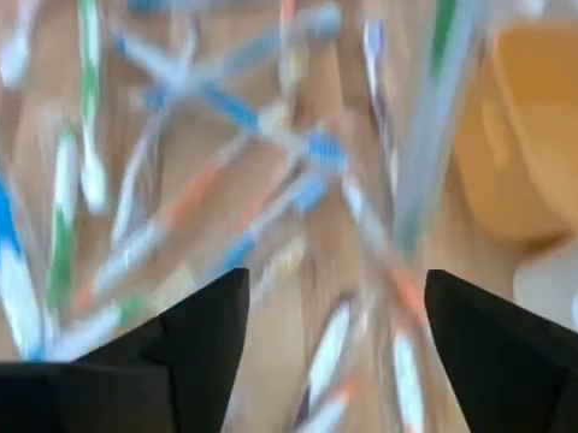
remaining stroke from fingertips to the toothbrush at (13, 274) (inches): 3.2
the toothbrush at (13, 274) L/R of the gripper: left
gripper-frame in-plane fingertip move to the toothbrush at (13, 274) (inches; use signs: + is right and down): [-6.3, 1.7]
